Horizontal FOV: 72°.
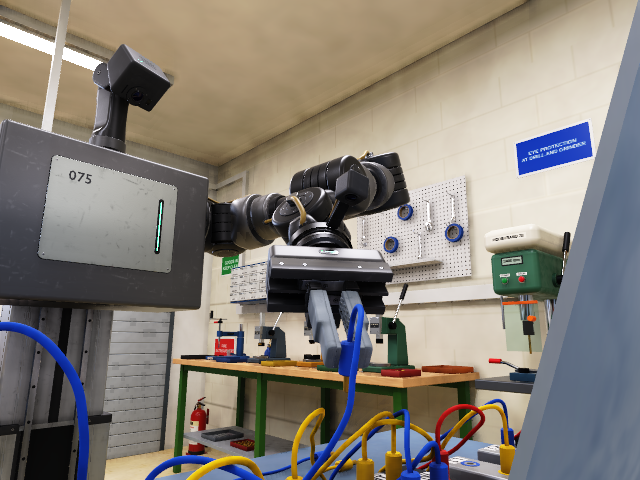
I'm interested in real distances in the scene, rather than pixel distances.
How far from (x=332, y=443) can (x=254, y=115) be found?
3.956 metres

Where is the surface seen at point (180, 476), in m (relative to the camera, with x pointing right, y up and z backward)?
(-0.181, -0.306, -0.575)

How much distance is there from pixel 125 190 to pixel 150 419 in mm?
4054

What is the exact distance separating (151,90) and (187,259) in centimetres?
32.8

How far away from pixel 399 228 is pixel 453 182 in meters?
0.480

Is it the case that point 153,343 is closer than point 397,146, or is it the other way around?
point 397,146

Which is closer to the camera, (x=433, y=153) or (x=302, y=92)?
(x=433, y=153)

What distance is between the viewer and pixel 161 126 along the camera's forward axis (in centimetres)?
420.0

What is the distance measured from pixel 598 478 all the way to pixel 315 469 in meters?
0.185

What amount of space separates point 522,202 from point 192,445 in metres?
3.493

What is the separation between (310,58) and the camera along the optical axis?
316.0 cm

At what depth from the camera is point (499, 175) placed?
2.572 m

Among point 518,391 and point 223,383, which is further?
point 223,383

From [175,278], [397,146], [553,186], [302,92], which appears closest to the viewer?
[175,278]

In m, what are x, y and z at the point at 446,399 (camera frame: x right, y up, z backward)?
(0.741, -0.935, -2.603)

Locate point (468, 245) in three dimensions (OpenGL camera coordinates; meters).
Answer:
(0.878, -0.033, -2.626)

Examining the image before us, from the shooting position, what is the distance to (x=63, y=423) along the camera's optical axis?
0.828 m

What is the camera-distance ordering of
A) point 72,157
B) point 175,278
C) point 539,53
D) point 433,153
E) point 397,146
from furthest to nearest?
point 397,146, point 433,153, point 539,53, point 175,278, point 72,157

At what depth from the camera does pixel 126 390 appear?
4.088 m

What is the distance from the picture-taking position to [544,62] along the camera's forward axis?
2.477m

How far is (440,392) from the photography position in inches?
103.89

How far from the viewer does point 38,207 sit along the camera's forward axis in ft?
2.227

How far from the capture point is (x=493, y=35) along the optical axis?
274.2 centimetres
